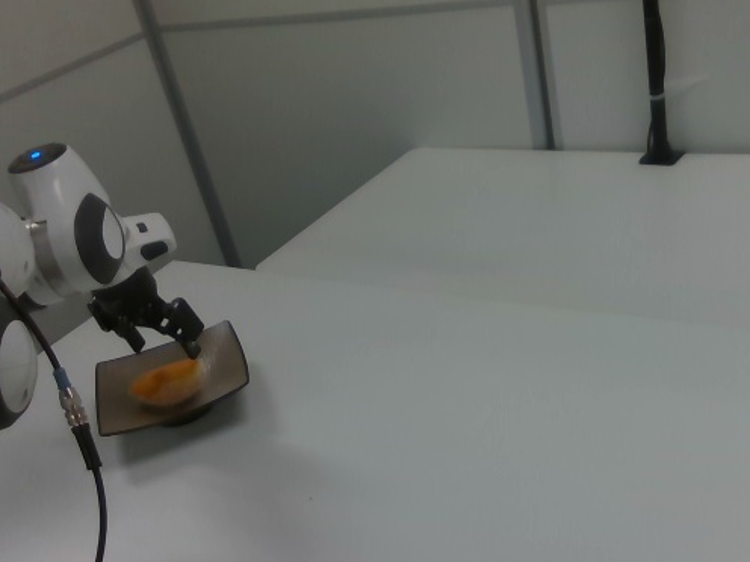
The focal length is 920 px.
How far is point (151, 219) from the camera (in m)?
1.175
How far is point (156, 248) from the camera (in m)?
1.153
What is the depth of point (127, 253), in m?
1.131
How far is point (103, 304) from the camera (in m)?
1.182
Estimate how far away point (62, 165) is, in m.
1.029
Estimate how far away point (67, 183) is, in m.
1.029
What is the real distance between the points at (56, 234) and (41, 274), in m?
0.046
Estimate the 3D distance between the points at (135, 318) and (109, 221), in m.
0.218
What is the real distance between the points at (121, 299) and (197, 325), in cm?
10.9
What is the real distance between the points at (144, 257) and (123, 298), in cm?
6.3
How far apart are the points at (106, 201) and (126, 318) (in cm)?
18.6
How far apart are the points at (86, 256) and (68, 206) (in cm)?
6.3
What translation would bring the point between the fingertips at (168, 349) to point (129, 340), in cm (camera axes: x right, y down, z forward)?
-5.1, -1.3, -1.3
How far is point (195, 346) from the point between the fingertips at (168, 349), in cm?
5.9
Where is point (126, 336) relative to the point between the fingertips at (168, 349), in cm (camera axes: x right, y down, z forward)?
-5.3, -1.9, -1.7
